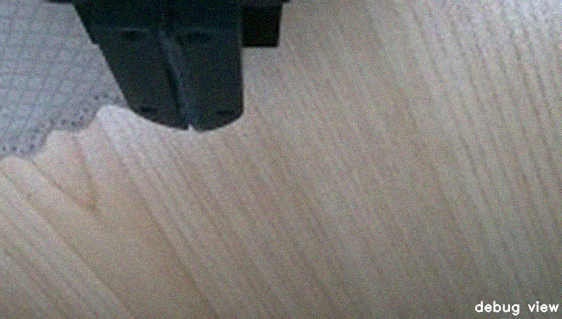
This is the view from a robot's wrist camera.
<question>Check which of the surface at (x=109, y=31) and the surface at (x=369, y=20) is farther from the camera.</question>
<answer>the surface at (x=369, y=20)</answer>
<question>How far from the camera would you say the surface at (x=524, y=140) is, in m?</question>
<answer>0.122 metres</answer>
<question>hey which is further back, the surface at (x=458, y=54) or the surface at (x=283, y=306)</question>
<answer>the surface at (x=283, y=306)</answer>
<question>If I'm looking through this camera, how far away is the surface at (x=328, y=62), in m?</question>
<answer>0.113 metres</answer>
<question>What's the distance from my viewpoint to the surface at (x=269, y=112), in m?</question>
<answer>0.120 metres</answer>
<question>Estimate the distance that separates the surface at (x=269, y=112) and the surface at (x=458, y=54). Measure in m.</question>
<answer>0.037 metres</answer>
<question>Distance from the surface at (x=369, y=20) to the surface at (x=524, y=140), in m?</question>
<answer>0.040 metres</answer>
